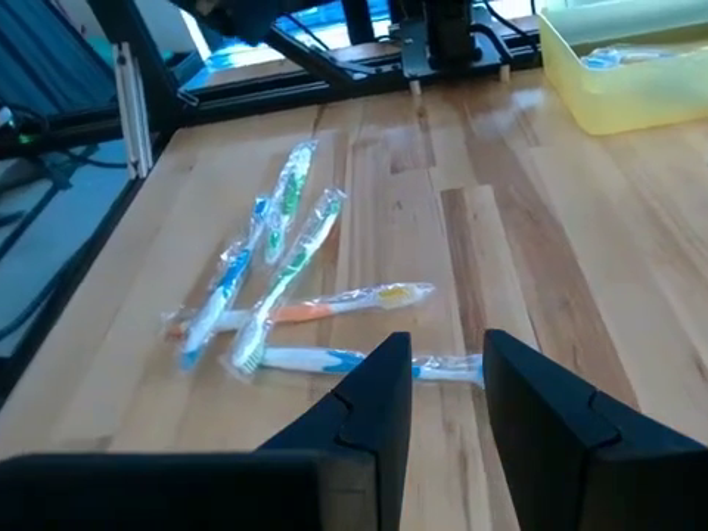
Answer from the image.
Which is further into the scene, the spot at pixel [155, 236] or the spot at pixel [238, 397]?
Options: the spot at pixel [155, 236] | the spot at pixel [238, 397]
the spot at pixel [155, 236]
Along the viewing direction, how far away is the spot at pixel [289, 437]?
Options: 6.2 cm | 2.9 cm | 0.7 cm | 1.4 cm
6.2 cm
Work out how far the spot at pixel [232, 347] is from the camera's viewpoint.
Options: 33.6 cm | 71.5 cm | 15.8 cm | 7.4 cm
33.6 cm
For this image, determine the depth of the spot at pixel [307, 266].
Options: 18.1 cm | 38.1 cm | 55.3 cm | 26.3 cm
38.1 cm
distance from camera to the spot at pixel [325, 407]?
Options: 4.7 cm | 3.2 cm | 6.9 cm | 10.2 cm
6.9 cm
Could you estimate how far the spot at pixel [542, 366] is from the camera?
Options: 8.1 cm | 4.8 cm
8.1 cm
